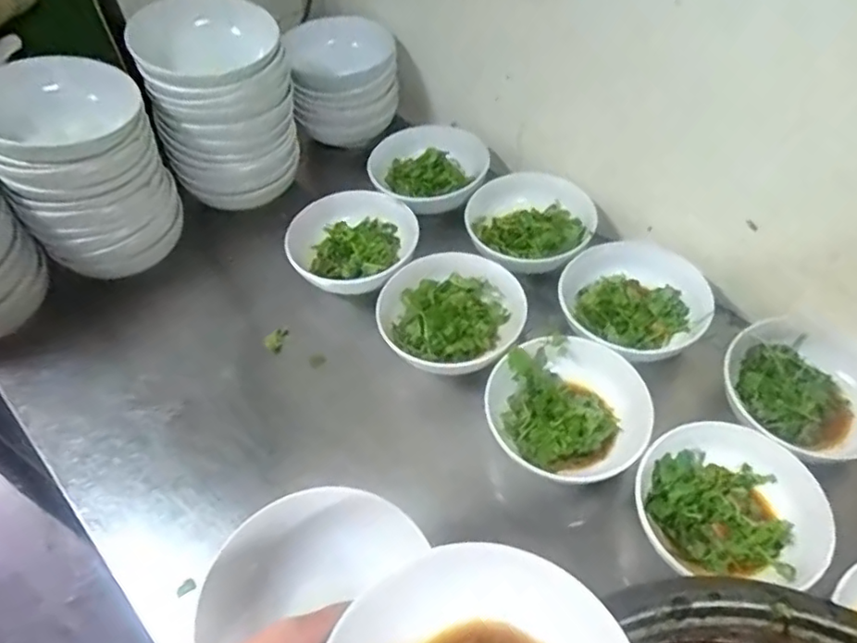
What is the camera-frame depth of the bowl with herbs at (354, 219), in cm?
87.3
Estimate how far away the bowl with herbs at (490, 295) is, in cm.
79.5
